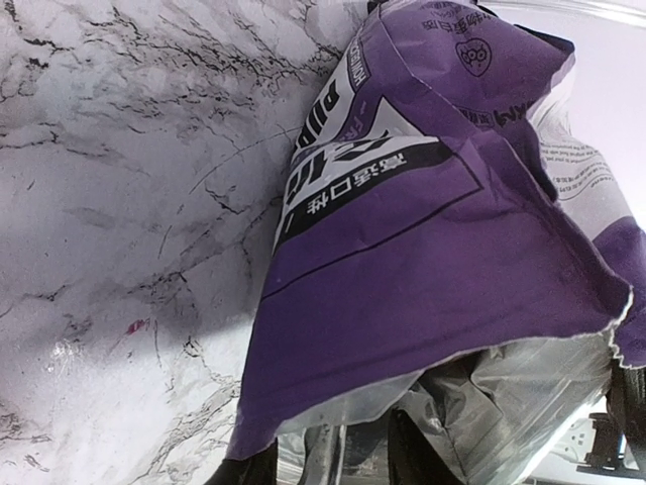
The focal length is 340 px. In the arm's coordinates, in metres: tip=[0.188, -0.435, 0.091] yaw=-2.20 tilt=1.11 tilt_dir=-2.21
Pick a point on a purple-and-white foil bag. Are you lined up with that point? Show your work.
Purple-and-white foil bag: pixel (427, 250)
Spot straight below the gripper: (157, 342)
Gap right in the picture: about 0.016 m
Gap up in the picture: about 0.054 m
Picture right, in the arm's axes = (cos(yaw), sin(yaw)) = (cos(-2.20), sin(-2.20)) = (-0.589, -0.808)
Picture up, in the arm's axes = (-sin(yaw), cos(yaw)) = (0.808, -0.589)
Move = gap right * picture right + gap up * picture up = 0.016 * (-0.589, -0.808) + 0.054 * (0.808, -0.589) = (0.034, -0.045) m
Target = tip + move = (0.188, -0.435) + (0.034, -0.045) = (0.222, -0.480) m
Distance to move = sqrt(0.034^2 + (-0.045)^2) = 0.056 m
Lined up (within 0.02 m)? 0.056 >= 0.02, so no
